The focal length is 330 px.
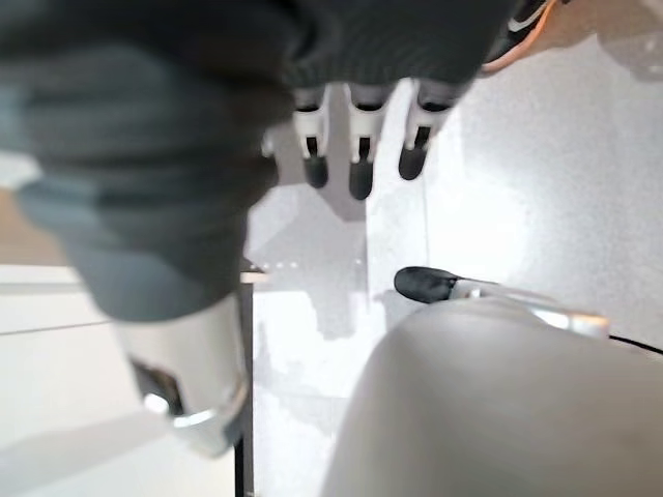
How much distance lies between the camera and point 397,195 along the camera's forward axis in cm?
70.2

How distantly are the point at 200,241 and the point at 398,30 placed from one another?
60 millimetres

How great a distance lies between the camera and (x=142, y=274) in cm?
7.1

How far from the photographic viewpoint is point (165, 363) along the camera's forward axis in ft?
0.30

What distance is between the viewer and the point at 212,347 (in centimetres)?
9.4

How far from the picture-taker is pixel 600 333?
0.26m

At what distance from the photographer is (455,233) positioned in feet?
2.14

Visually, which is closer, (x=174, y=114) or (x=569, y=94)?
(x=174, y=114)

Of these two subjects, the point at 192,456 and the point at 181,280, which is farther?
the point at 192,456

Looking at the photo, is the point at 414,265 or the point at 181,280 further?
the point at 414,265

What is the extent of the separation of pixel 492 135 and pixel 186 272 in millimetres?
740

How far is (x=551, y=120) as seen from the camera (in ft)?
2.04

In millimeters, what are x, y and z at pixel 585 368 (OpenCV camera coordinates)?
(127, 49, 153)

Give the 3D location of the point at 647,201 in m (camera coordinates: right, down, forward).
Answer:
(0.580, -0.110, 0.565)

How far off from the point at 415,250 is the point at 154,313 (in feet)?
2.11

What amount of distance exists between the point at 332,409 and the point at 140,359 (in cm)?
67.2

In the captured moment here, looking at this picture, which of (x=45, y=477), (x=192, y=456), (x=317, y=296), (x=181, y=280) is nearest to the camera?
(x=181, y=280)

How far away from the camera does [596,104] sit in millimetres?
601

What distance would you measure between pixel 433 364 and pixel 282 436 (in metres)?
0.66

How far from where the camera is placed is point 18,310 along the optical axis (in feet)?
1.07

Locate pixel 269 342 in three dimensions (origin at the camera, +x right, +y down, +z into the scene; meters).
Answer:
(-0.107, 0.180, 0.754)

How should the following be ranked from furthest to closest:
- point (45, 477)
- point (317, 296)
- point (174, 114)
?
point (317, 296) > point (45, 477) > point (174, 114)

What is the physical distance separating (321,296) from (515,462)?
0.62 meters
